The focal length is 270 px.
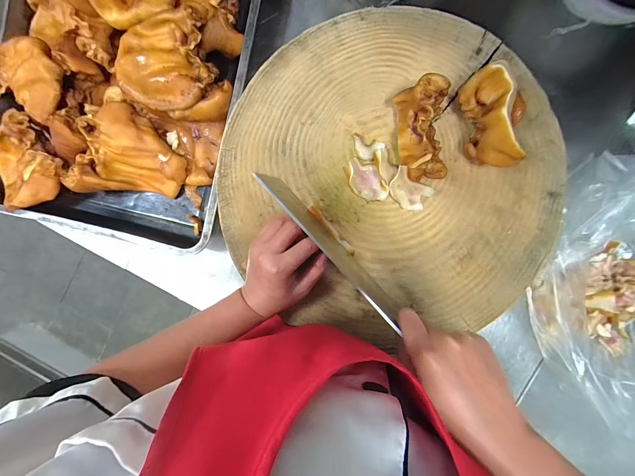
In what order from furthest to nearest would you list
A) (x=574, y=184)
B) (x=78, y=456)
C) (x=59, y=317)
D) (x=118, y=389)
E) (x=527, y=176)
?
(x=59, y=317) > (x=574, y=184) > (x=527, y=176) > (x=118, y=389) > (x=78, y=456)

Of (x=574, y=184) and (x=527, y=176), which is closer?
(x=527, y=176)

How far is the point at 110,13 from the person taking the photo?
0.358 metres

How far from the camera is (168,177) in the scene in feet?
1.455

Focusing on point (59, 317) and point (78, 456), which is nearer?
point (78, 456)

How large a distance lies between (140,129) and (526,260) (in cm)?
59.1

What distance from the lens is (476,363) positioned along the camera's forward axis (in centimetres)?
22.5

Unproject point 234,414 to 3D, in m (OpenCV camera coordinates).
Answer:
(-0.046, 0.098, 0.153)

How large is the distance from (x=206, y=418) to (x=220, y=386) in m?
0.024

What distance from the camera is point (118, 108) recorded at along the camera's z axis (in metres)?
0.408

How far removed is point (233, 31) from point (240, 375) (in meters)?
0.462

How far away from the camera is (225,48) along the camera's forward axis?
0.418 meters

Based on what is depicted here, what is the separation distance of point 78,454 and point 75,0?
538 mm

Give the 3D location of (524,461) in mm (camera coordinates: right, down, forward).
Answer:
(152, 164, 201)

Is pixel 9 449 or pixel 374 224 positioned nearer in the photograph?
pixel 9 449

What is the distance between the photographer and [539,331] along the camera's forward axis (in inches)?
16.28

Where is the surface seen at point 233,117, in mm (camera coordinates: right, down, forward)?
(-115, -167, 378)

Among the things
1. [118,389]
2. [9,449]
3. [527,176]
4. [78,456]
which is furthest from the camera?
[527,176]

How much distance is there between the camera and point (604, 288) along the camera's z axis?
16.90 inches

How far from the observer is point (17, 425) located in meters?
0.179

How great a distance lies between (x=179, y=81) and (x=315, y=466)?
455mm

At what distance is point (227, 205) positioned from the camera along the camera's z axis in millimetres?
385

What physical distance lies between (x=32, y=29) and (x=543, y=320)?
91.4 centimetres
